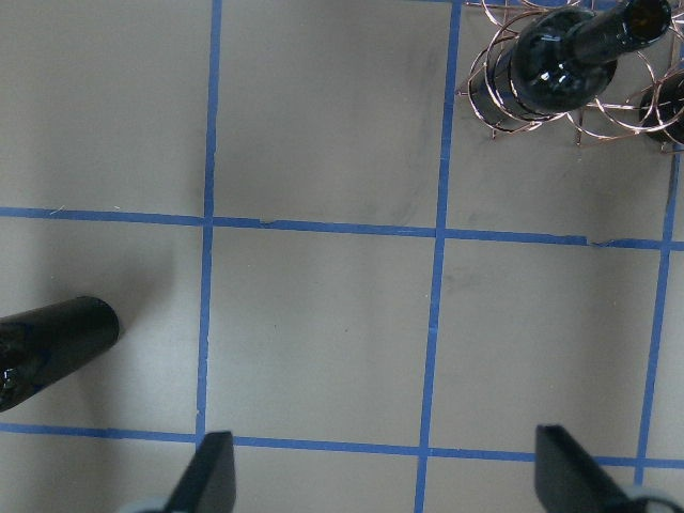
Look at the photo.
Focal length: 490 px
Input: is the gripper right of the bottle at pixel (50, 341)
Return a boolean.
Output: true
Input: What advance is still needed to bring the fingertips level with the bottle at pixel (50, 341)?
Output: 250 mm
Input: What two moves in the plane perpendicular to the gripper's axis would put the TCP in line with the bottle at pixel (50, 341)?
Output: 258 mm left, 36 mm down
